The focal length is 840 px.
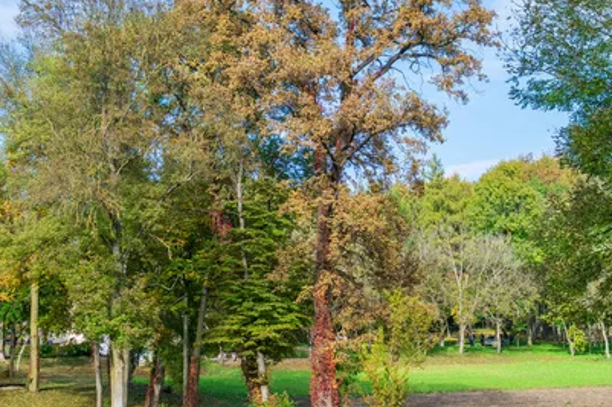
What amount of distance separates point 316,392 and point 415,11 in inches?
521

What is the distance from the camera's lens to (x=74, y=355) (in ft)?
196

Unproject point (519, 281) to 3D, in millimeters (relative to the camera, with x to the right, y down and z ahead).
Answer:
(19642, 7155, 76934)

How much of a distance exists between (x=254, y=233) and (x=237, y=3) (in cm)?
862

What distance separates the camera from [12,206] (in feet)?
116

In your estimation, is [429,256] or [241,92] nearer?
[241,92]

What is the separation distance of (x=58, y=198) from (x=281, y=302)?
343 inches

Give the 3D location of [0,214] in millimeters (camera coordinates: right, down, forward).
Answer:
(-13805, 482, 37748)

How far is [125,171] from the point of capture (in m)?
28.1

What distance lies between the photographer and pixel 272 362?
32.7m

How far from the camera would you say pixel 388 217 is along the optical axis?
27.8m

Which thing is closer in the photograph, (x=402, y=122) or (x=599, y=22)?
(x=599, y=22)

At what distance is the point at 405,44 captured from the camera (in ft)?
92.8

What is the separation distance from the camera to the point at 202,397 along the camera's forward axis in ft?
131

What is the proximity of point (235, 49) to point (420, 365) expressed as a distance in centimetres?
1377

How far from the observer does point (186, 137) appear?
2877 centimetres

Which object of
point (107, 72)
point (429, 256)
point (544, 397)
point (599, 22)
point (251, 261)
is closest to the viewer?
point (599, 22)

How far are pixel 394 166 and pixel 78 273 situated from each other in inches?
429

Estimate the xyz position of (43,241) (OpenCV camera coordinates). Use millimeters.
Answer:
(-9086, 1320, 28890)

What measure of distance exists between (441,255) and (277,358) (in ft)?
158

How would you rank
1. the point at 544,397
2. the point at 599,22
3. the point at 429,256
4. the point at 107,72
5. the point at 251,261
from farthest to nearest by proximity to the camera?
the point at 429,256
the point at 544,397
the point at 251,261
the point at 107,72
the point at 599,22

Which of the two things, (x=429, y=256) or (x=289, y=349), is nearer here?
(x=289, y=349)

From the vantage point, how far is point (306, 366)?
64319 mm
